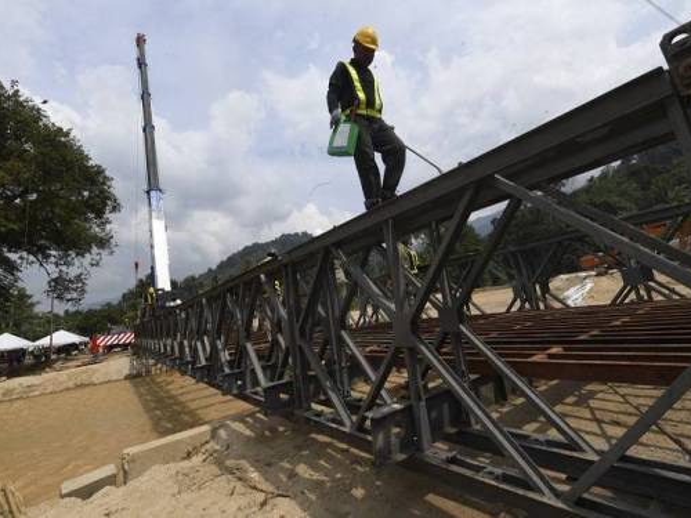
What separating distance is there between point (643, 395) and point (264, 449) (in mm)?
4851

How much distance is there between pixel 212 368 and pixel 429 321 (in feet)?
11.3

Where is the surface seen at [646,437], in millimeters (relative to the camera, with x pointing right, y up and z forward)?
(2975, -1765, 3953)

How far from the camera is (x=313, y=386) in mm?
4164

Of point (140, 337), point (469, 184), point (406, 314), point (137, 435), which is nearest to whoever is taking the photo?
point (469, 184)

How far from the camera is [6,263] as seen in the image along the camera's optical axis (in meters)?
20.5

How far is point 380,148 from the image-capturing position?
4.38 meters

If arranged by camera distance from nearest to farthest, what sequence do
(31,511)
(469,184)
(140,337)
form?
(469,184) < (31,511) < (140,337)

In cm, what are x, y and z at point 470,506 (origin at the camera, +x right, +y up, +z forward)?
(95, -187, 302)

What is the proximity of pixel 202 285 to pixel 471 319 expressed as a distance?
5025 millimetres

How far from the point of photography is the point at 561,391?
18.8 ft

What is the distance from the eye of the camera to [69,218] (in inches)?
825

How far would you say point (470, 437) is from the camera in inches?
109

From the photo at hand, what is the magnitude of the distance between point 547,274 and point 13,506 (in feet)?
26.8

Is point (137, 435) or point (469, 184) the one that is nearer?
point (469, 184)

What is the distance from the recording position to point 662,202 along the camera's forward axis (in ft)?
145

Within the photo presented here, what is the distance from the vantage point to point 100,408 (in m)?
11.6

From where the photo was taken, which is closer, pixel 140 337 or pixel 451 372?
pixel 451 372

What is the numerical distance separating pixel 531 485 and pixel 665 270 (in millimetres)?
1218

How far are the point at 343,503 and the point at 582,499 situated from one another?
1.95 m

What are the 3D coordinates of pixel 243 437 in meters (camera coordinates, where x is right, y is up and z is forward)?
(-1.32, -2.31, 5.18)

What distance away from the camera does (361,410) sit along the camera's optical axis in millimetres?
3090

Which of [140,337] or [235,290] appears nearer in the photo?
[235,290]
